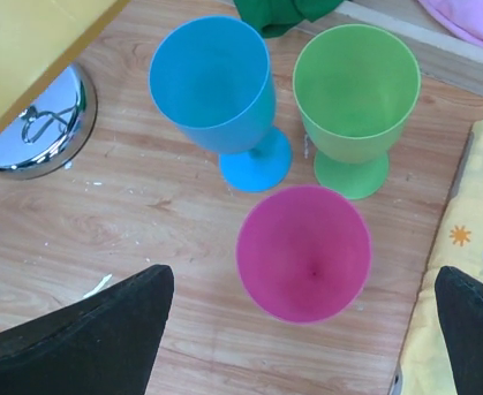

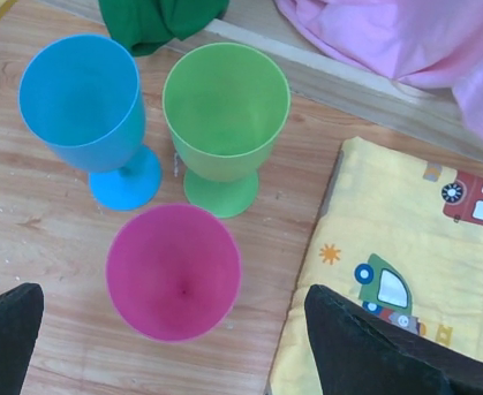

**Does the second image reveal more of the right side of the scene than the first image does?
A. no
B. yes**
B.

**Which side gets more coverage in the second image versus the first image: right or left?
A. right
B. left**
A.

